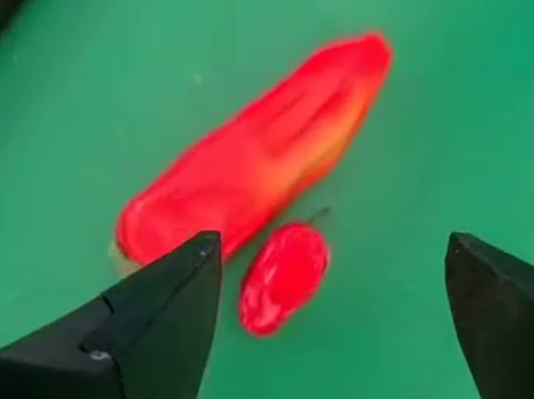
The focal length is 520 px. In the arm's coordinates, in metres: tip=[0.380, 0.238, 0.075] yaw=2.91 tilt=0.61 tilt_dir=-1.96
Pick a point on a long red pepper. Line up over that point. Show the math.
Long red pepper: at (262, 157)
Spot straight below the gripper: (308, 265)
Offset right in the picture ≈ -0.015 m
Offset up in the picture ≈ 0.030 m
Picture right, in the arm's axes = (cos(yaw), sin(yaw)) = (cos(2.91), sin(2.91)) = (-0.973, 0.230)
Picture up, in the arm's axes = (-sin(yaw), cos(yaw)) = (-0.230, -0.973)
Move = offset right × picture right + offset up × picture up = -0.015 × (-0.973, 0.230) + 0.030 × (-0.230, -0.973) = (0.008, -0.033) m
Target = tip + move = (0.380, 0.238) + (0.008, -0.033) = (0.388, 0.205) m
Distance to move = √(0.008² + (-0.033)²) = 0.034 m
Lined up before the move (within 0.02 m)? 0.034 ≥ 0.02, so no
